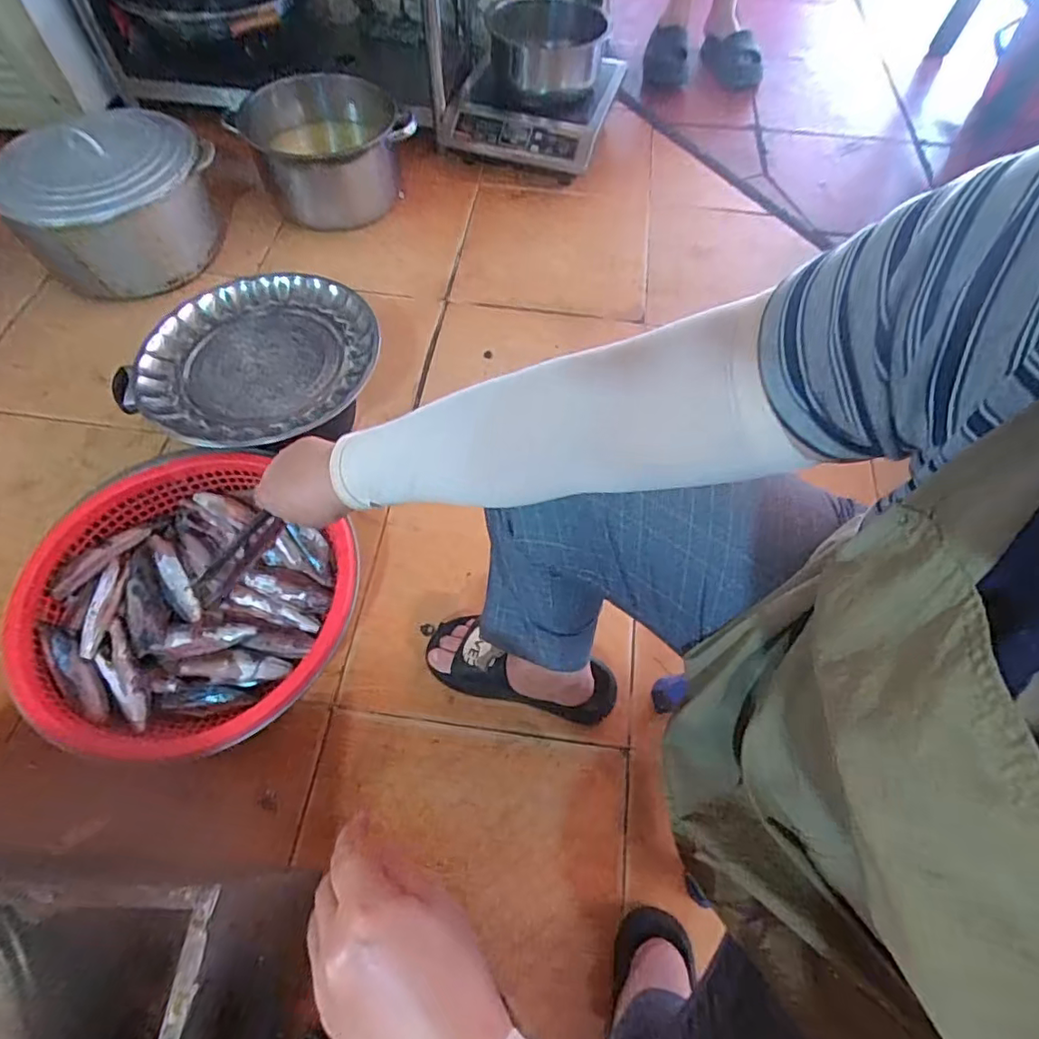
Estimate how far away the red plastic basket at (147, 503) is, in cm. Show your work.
Endpoints: (4, 609), (353, 609)
Actual size ≈ 44.6 cm
Size in the image = 353 − 4 = 349 px
Focal length ≈ 580 px
Distance from the camera = focal length × actual size / size in the image = 580 × 44.6 / 349 = 74.1 cm
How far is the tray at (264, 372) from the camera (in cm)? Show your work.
Endpoints: (118, 369), (373, 369)
Actual size ≈ 36.2 cm
Size in the image = 373 − 118 = 255 px
Distance from the camera = focal length × actual size / size in the image = 580 × 36.2 / 255 = 82.3 cm
